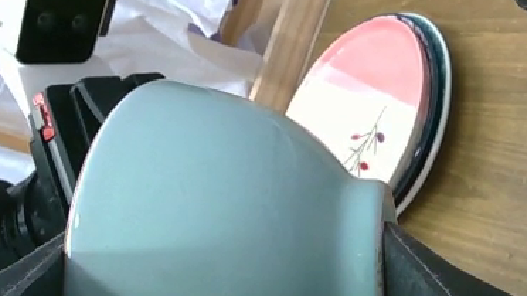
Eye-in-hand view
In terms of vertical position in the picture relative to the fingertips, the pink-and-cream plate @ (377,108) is further up.
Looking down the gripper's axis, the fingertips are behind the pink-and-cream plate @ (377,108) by 24 centimetres.
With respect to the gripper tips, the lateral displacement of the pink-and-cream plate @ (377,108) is 10 centimetres right.
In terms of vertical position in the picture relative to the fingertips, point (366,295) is further down.
